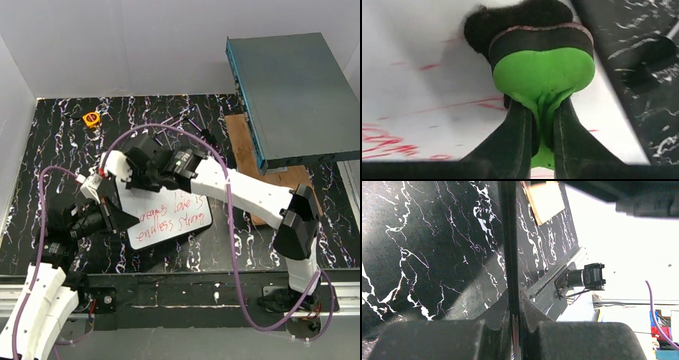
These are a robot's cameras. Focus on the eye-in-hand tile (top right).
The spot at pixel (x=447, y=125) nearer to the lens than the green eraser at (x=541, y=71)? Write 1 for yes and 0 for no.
0
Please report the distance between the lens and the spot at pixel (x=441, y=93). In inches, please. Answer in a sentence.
The estimated depth of the spot at pixel (x=441, y=93) from the camera is 6.0 in.
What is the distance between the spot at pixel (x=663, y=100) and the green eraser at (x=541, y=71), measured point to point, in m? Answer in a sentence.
Measured point to point, the spot at pixel (x=663, y=100) and the green eraser at (x=541, y=71) are 0.343 m apart.
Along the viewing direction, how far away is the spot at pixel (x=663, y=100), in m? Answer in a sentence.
From the lens, the spot at pixel (x=663, y=100) is about 0.408 m away.
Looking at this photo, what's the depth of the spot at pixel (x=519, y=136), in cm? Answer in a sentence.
The spot at pixel (x=519, y=136) has a depth from the camera of 9.6 cm.
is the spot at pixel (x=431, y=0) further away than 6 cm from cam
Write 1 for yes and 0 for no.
1
